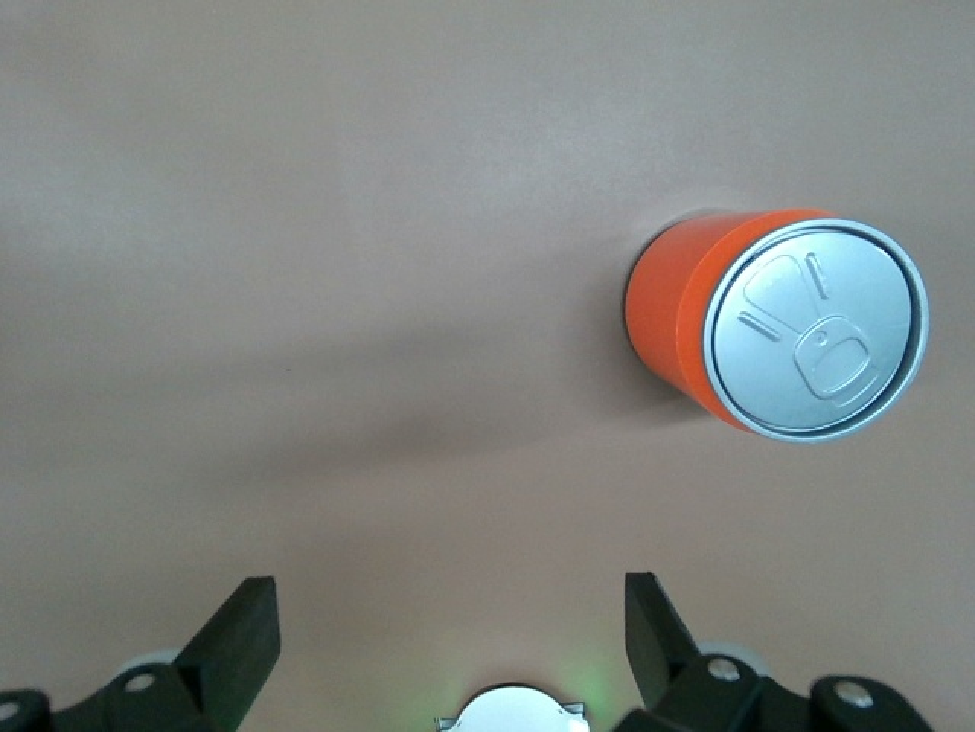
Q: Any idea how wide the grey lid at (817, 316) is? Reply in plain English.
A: The physical width of the grey lid at (817, 316) comes out to 6.4 in.
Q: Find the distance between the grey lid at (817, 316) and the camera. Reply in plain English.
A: By my estimate, the grey lid at (817, 316) is 16.7 in from the camera.
